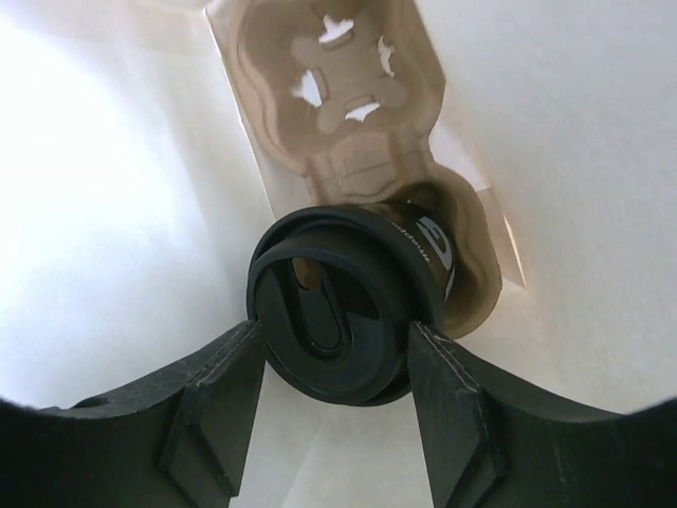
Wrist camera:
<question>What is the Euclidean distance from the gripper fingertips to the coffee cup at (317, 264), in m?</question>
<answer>0.018 m</answer>
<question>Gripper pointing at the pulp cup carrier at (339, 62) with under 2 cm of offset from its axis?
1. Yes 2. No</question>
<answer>2</answer>
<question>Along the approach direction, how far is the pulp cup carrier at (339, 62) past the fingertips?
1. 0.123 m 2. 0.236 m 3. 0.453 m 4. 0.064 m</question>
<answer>1</answer>
